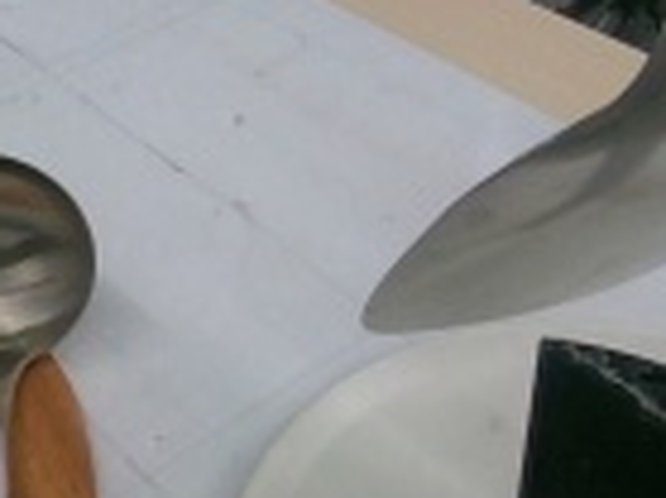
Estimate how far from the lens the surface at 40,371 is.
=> That's 12.6 in.
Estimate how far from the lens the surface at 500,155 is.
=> That's 16.9 in.
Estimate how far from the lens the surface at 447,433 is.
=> That's 12.3 in.
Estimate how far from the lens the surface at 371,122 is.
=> That's 17.4 in.
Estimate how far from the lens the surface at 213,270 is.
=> That's 14.7 in.
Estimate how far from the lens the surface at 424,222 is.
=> That's 15.6 in.
